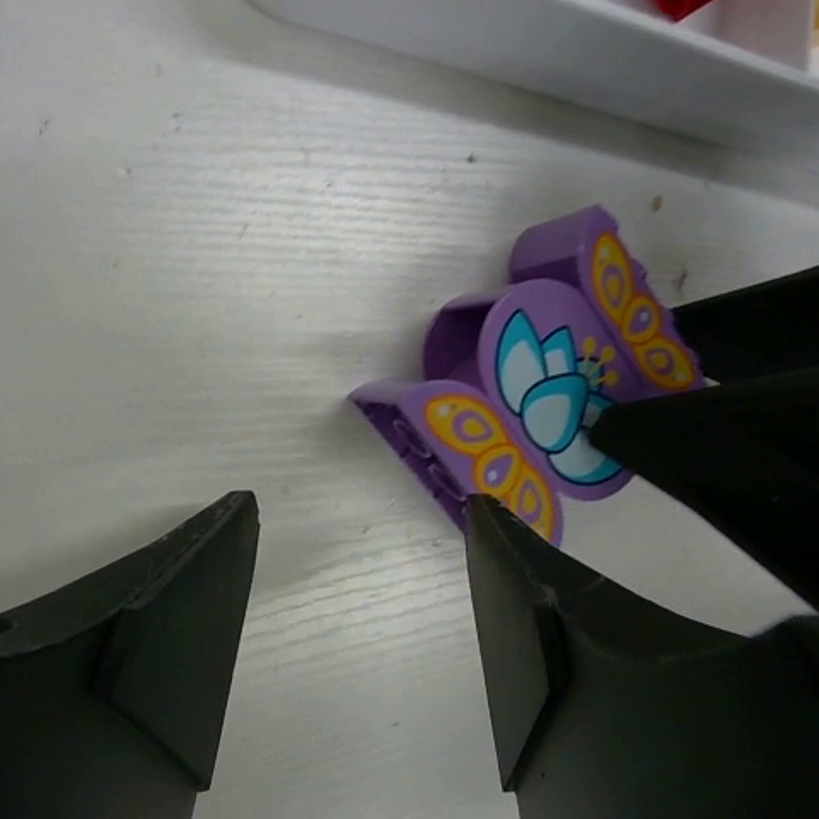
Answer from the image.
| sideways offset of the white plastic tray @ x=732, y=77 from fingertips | right 3.9 in |
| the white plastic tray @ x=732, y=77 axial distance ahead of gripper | 4.0 in |
